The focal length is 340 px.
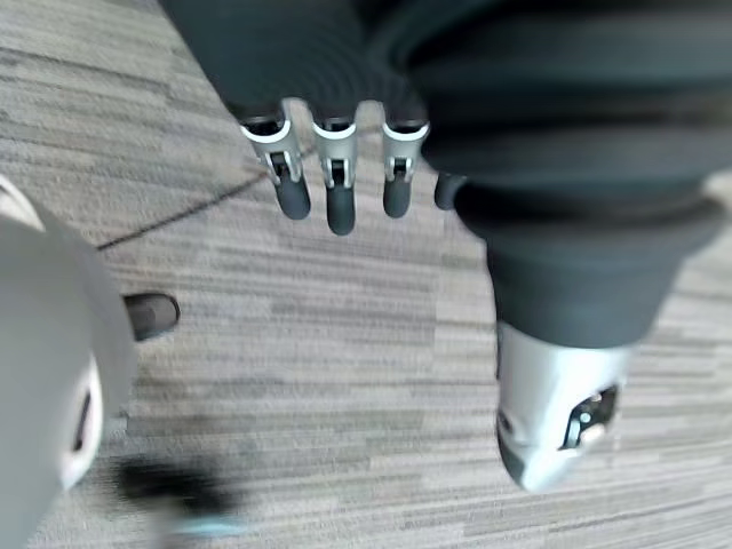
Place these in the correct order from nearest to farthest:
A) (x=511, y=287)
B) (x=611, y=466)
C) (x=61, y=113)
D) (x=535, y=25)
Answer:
(x=535, y=25) < (x=511, y=287) < (x=61, y=113) < (x=611, y=466)

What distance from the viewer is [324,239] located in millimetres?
598

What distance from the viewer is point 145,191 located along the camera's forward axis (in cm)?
51.1

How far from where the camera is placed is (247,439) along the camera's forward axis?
1.798 ft

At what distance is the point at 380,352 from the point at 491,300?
10.35 inches

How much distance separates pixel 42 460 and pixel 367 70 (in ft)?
0.561

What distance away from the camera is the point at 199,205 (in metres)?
0.533

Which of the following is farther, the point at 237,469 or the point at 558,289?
the point at 237,469

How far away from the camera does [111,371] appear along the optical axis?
16.6 cm

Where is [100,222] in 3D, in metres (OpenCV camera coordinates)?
(-0.394, -0.087, 0.491)

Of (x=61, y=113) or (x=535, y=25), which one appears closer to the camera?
(x=535, y=25)

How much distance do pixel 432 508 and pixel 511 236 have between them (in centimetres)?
74.8

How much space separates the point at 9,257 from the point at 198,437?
49.1cm

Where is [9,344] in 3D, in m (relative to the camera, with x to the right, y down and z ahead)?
(-0.121, 0.020, 0.112)

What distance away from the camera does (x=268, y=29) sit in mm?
66

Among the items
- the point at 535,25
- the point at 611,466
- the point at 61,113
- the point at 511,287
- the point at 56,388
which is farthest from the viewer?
the point at 611,466

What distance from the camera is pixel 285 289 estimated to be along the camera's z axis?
0.573 meters

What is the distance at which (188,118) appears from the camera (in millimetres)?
534

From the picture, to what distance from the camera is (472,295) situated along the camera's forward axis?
0.701 m

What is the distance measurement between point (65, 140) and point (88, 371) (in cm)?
52.3

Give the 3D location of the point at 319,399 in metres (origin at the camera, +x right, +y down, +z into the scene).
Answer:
(-0.098, 0.198, 0.589)

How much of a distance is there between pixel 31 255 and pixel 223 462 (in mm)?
508

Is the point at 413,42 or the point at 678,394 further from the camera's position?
the point at 678,394
